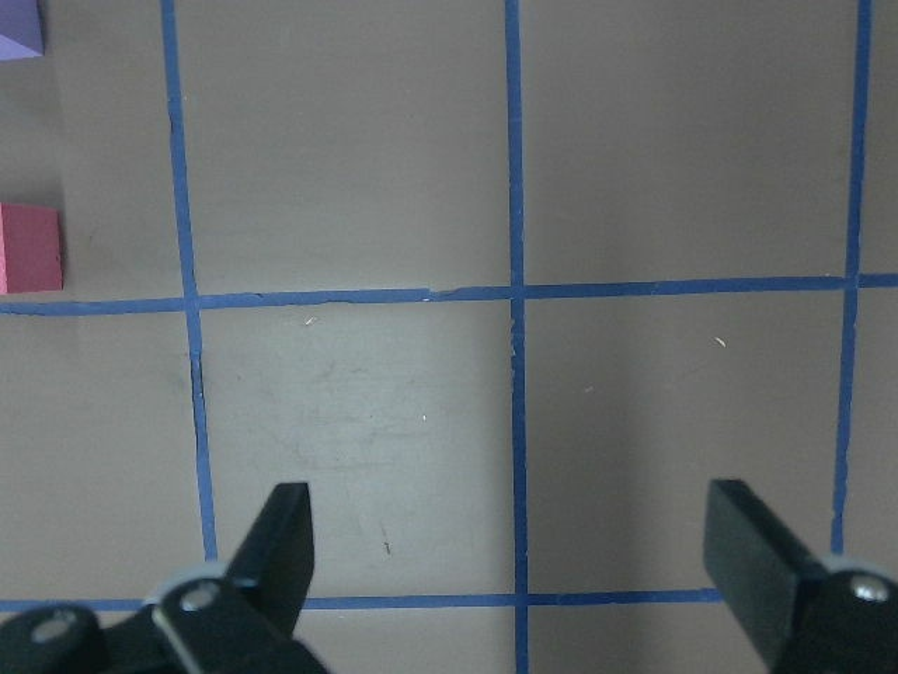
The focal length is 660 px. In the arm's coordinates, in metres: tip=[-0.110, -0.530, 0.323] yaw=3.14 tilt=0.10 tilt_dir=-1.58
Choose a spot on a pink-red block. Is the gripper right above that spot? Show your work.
Pink-red block: at (30, 228)
Going straight down, the gripper lands at: (486, 339)
Offset right in the picture ~ -0.315 m
Offset up in the picture ~ 0.085 m
Picture right, in the arm's axes = (cos(yaw), sin(yaw)) = (cos(3.14), sin(3.14)) = (-1.000, 0.002)
Picture up, in the arm's axes = (-sin(yaw), cos(yaw)) = (-0.002, -1.000)
Move = offset right * picture right + offset up * picture up = -0.315 * (-1.000, 0.002) + 0.085 * (-0.002, -1.000) = (0.315, -0.086) m
Goal = tip + move = (-0.110, -0.530) + (0.315, -0.086) = (0.205, -0.616) m
Length of the move = sqrt(0.315**2 + (-0.086)**2) = 0.327 m
Lined up (within 0.02 m)? 0.327 >= 0.02, so no
